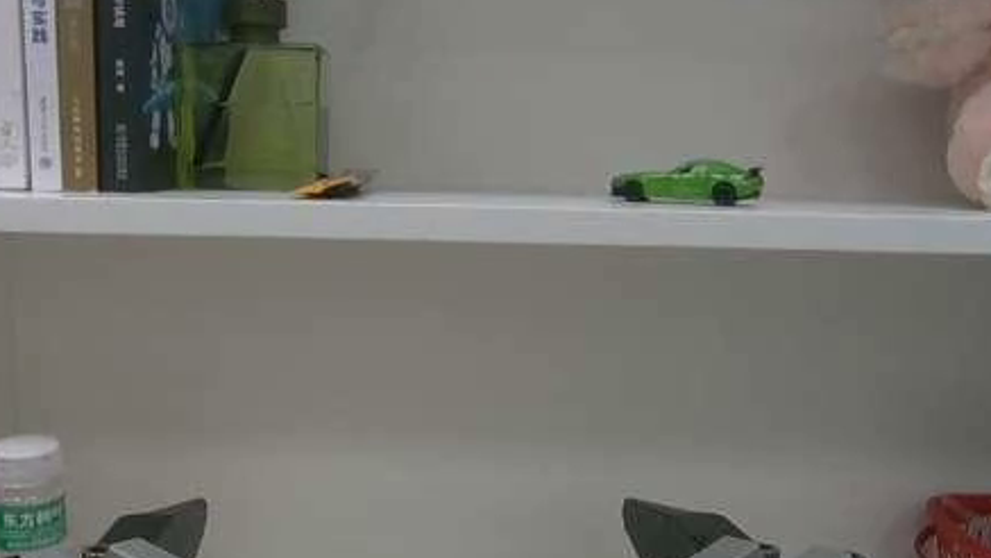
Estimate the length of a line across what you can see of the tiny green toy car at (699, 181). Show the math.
Real span ≈ 8.1 cm
Edges: (613, 177), (763, 184)
Apparent span = sqrt((763 - 613)^2 + (184 - 177)^2) = 150 px
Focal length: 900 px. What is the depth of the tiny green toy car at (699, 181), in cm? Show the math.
Depth = focal length * real span / apparent span = 900 * 8.1 / 150 = 48.6 cm
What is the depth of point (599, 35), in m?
0.657
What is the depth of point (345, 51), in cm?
66.4
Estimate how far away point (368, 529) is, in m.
0.730
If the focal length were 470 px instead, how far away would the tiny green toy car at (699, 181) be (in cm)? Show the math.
Depth = focal length * real span / apparent span = 470 * 8.1 / 150 = 25.4 cm
